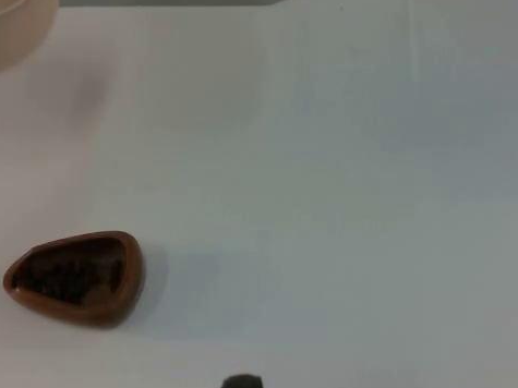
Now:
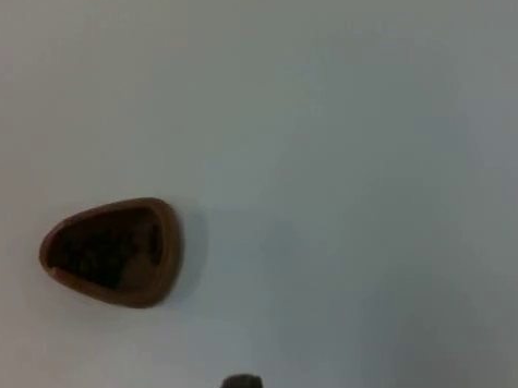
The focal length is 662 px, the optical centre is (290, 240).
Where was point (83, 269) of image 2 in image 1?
[45, 293]
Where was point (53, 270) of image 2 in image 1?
[17, 290]
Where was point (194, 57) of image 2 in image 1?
[166, 134]
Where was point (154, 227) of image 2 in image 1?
[118, 258]
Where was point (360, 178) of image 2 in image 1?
[311, 224]
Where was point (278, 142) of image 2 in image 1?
[238, 196]
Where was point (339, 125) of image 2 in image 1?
[292, 185]
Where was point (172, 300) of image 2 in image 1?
[130, 322]
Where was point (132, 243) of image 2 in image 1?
[95, 274]
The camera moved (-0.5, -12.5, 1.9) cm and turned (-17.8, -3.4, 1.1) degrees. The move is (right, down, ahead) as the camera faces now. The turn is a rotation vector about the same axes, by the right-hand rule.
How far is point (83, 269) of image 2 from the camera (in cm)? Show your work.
In image 1: (45, 293)
Lens distortion: small
With the camera's turn undone = (45, 293) rotated by (17.8, 3.4, -1.1) degrees = (83, 90)
Disparity in y = 90 − 269 = -179 px
Pixels from centre = 90 − 240 = -150 px
Depth = (focal length × move down − pixels from centre × move ahead) ÷ disparity = (662 × (-12.5) − (-150) × 1.9) ÷ (-179) = (-8275 − (-285)) ÷ (-179) = -7990 ÷ (-179) = 44.6 cm
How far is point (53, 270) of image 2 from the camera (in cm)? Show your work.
In image 1: (17, 290)
Lens distortion: small
With the camera's turn undone = (17, 290) rotated by (17.8, 3.4, -1.1) degrees = (55, 87)
Disparity in y = 87 − 270 = -183 px
Pixels from centre = 87 − 240 = -153 px
Depth = (focal length × move down − pixels from centre × move ahead) ÷ disparity = (662 × (-12.5) − (-153) × 1.9) ÷ (-183) = (-8275 − (-290.7)) ÷ (-183) = -7984.3 ÷ (-183) = 43.6 cm
